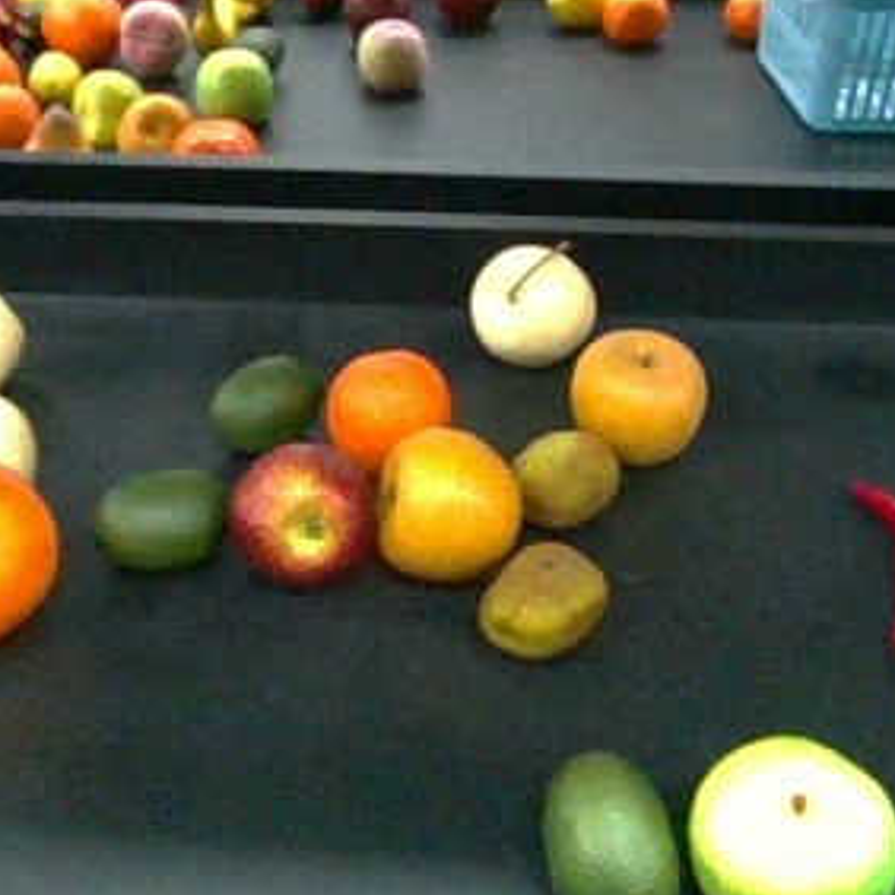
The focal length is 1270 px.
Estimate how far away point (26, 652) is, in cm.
67.7
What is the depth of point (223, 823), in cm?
58.1
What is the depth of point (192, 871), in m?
0.56
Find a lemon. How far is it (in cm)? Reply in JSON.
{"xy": [442, 503], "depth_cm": 69.3}
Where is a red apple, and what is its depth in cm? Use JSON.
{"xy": [303, 509], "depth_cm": 69.0}
